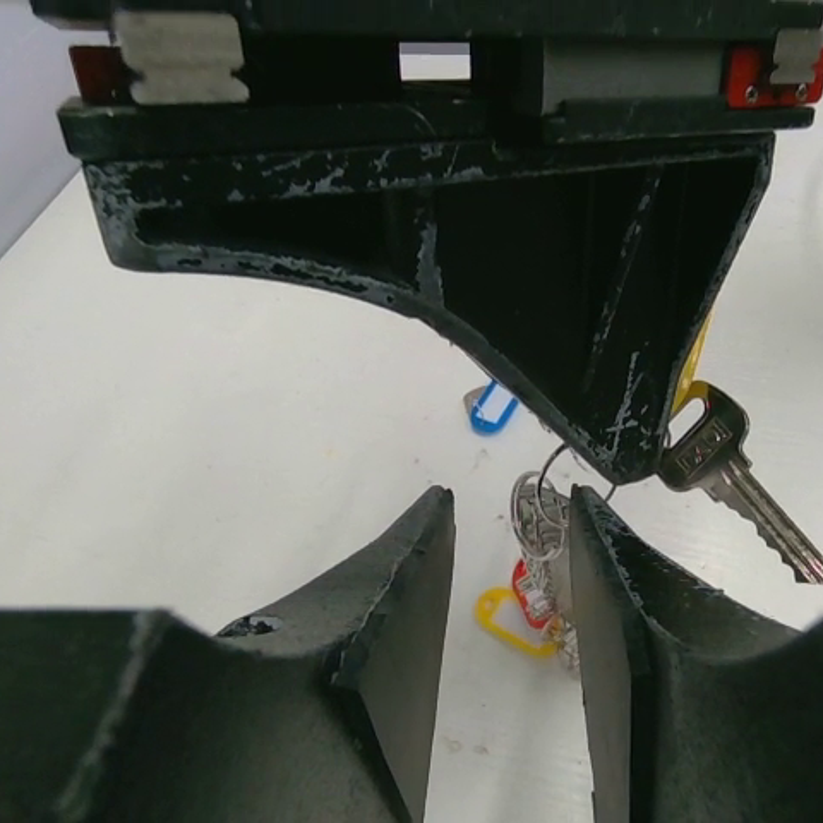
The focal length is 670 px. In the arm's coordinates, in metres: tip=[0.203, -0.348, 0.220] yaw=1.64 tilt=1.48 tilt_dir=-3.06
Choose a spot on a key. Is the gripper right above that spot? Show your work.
Key: at (708, 462)
Spot straight below the gripper: (513, 499)
Offset right in the image ≈ 0.045 m
Offset up in the image ≈ 0.008 m
Image right, in the arm's axes = (cos(yaw), sin(yaw)) = (cos(1.64), sin(1.64)) = (-0.069, 0.998)
Image up, in the arm's axes = (-sin(yaw), cos(yaw)) = (-0.998, -0.069)
Move = offset right · image right + offset up · image up = 0.045 · (-0.069, 0.998) + 0.008 · (-0.998, -0.069) = (-0.011, 0.044) m
Target = tip + move = (0.203, -0.348) + (-0.011, 0.044) = (0.192, -0.304) m
Distance to move = √((-0.011)² + 0.044²) = 0.045 m
Lined up (within 0.02 m)? 0.045 ≥ 0.02, so no
